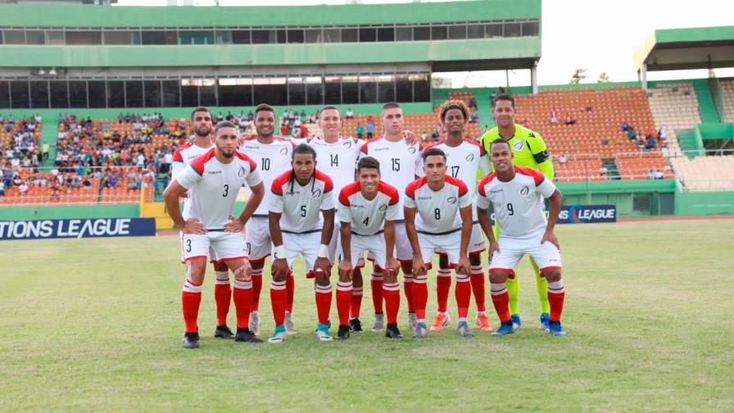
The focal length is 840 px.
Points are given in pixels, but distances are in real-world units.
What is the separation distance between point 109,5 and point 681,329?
51971 mm

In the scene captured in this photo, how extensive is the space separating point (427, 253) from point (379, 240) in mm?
541

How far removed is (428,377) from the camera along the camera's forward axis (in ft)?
21.1

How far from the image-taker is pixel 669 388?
5891 millimetres

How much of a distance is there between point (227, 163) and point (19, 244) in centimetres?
2503

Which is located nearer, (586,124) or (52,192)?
(52,192)

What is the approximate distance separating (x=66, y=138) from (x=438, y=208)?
145 feet

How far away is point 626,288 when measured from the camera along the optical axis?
41.4 ft

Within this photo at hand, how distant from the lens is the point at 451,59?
52531mm

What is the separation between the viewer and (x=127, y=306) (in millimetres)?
11891

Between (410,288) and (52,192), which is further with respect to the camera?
(52,192)

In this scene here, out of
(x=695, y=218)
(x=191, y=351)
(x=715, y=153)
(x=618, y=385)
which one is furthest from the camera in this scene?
(x=715, y=153)

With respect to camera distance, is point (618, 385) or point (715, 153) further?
point (715, 153)

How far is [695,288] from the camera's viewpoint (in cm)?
1219

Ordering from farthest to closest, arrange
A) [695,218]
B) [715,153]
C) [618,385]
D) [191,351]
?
[715,153]
[695,218]
[191,351]
[618,385]

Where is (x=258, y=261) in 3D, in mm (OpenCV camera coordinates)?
(-1187, 604, 9188)

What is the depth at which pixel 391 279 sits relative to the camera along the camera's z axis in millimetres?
8609

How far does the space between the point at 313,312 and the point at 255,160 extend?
7.80ft

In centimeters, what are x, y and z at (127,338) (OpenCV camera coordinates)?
(-249, 138, 875)

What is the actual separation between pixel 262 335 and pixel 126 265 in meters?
11.6

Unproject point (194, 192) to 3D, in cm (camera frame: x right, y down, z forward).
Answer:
(-172, -14, 841)

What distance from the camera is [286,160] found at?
9.59 meters

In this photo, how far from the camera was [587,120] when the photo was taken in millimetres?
50938
